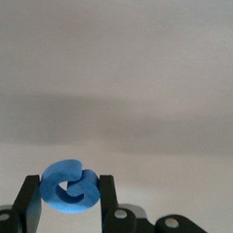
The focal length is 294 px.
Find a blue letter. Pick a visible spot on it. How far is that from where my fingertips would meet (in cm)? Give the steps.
Where the fingertips would meet: at (69, 189), depth ≈ 16.4 cm
Blue letter: at (70, 186), depth ≈ 14.4 cm
Ahead = object depth - fingertip depth = 14.4 - 16.4 = -2.0 cm
Right of the fingertips ≈ 0.2 cm
Down from the fingertips ≈ -0.9 cm
Total distance = √(ahead² + right² + down²) = √((-2.0)² + 0.2² + (-0.9)²) = 2.2 cm
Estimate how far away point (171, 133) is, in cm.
21.3
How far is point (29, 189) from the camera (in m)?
0.141
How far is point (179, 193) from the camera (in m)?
0.242
